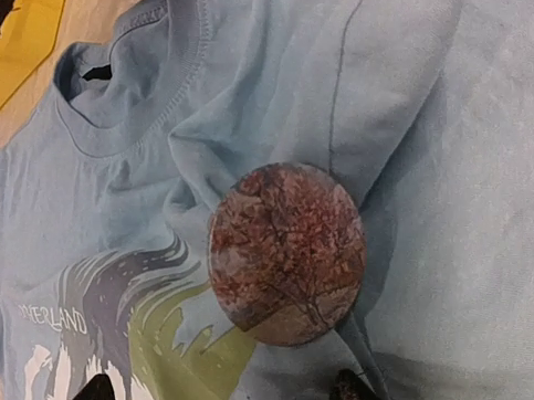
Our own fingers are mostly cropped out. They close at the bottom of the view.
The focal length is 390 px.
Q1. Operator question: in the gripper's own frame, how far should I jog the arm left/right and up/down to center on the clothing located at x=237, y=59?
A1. right by 0.7 cm and up by 7.1 cm

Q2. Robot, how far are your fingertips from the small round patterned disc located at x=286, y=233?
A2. about 4.5 cm

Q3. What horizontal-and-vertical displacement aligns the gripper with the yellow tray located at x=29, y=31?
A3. left by 18.3 cm and up by 8.9 cm

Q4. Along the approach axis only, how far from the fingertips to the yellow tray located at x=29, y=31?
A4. about 30.4 cm

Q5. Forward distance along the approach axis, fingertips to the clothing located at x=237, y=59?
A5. about 10.1 cm

